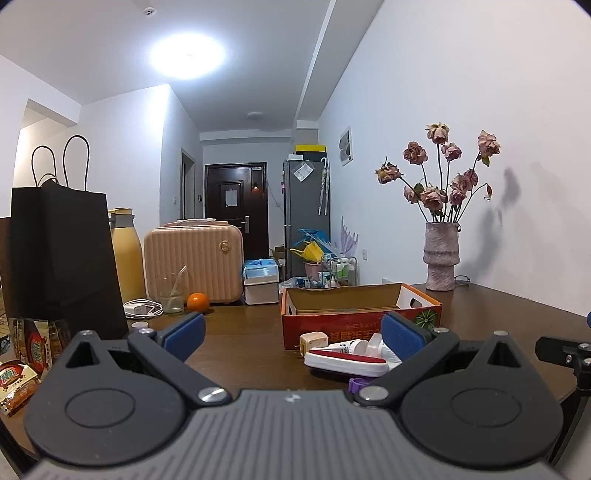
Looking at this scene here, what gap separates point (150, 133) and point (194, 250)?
2.65 meters

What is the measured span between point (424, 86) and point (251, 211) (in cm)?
418.8

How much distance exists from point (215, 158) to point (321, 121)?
7.260ft

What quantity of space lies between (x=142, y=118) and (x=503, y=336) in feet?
11.43

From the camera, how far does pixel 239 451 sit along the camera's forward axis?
4.0cm

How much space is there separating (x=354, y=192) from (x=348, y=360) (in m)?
2.22

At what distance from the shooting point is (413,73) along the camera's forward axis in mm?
1205

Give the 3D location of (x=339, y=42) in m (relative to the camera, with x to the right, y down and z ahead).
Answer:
(0.390, -1.765, 1.892)

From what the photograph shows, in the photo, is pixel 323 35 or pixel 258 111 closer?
pixel 323 35

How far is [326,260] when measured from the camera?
8.599 feet

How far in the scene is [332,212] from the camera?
10.904 feet

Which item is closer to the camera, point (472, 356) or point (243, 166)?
point (472, 356)

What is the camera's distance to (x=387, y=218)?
1800mm

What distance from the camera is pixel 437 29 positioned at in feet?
2.87

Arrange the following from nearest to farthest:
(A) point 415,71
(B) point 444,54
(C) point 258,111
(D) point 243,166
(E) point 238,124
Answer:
(B) point 444,54
(A) point 415,71
(C) point 258,111
(E) point 238,124
(D) point 243,166

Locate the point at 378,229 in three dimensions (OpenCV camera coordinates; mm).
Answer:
(621, -119, 1972)

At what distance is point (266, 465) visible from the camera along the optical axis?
37 mm

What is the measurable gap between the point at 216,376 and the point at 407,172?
1.47 meters

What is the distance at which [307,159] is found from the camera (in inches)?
135.45

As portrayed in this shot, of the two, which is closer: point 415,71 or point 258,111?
point 415,71

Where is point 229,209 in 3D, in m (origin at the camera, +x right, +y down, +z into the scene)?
(-1.189, -0.675, 4.998)

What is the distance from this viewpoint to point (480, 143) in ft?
2.15

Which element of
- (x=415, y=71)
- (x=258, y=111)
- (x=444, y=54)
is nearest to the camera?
(x=444, y=54)
